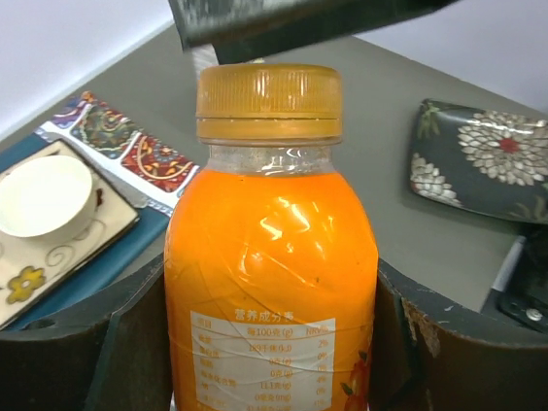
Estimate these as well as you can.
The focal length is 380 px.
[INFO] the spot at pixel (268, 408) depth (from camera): 9.0 cm
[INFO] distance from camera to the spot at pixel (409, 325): 8.4 cm
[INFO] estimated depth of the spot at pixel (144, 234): 48.8 cm
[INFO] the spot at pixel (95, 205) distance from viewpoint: 47.1 cm
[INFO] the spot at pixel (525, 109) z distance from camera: 61.8 cm
